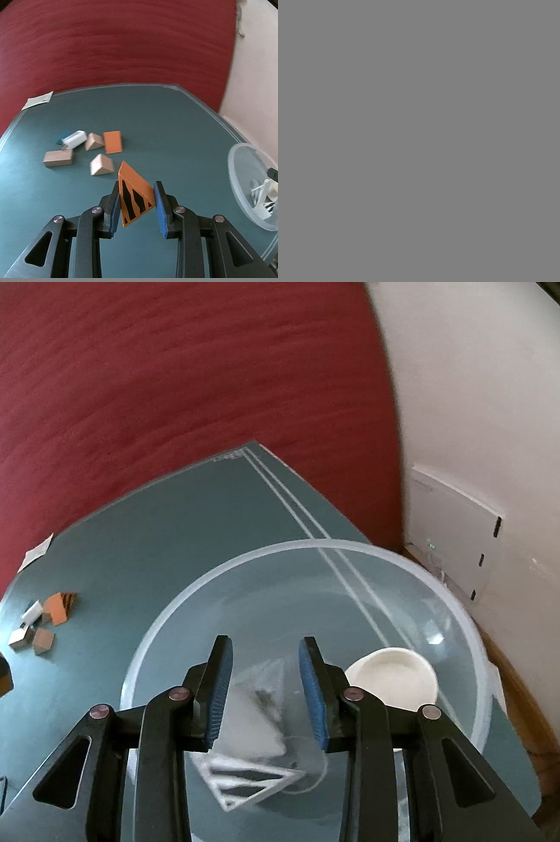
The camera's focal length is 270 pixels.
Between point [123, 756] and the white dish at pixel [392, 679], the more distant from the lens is the white dish at pixel [392, 679].
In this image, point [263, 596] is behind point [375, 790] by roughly 19 cm.
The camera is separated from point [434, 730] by 6 cm.
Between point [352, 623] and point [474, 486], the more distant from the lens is point [474, 486].
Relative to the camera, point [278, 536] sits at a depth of 31 cm.
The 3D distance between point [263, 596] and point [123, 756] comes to 18 cm.
